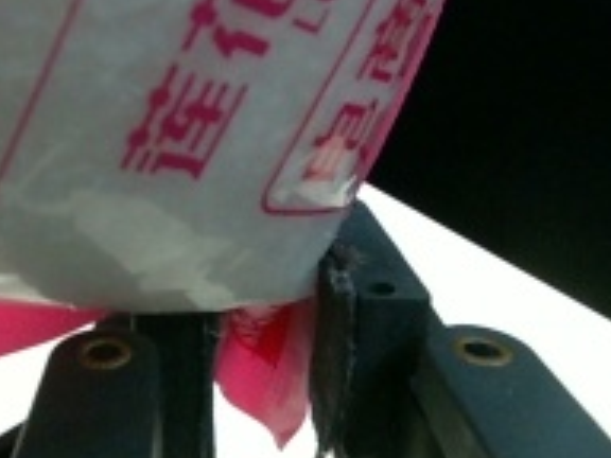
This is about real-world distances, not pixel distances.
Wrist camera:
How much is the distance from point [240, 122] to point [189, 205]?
Roughly 0.01 metres.
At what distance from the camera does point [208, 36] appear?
About 0.05 metres from the camera.
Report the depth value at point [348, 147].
Roughly 0.07 metres.
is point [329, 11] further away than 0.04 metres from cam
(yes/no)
yes
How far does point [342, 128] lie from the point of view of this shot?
That's 0.07 metres.
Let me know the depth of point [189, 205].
Its depth is about 0.07 metres.
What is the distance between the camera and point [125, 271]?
Looks like 0.07 metres.
